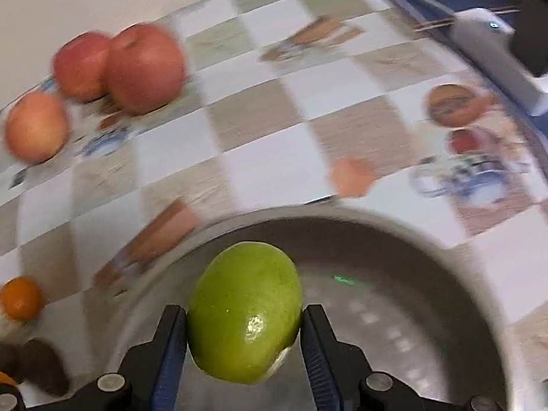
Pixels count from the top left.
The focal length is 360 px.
**Question:** A laser rangefinder at the camera fires one pulse that strikes both the small orange near 22,297 and the green fruit near 243,313. Does the reflection off the small orange near 22,297 come back earlier?
**Answer:** no

**Question:** Laying a cloth over one half of the frame, right or left, which half leaves the small orange near 22,297 covered?
**Answer:** left

**Question:** If the green fruit near 243,313 were turned to face away from the small orange near 22,297, which way would it face in the image, left or right?
**Answer:** right

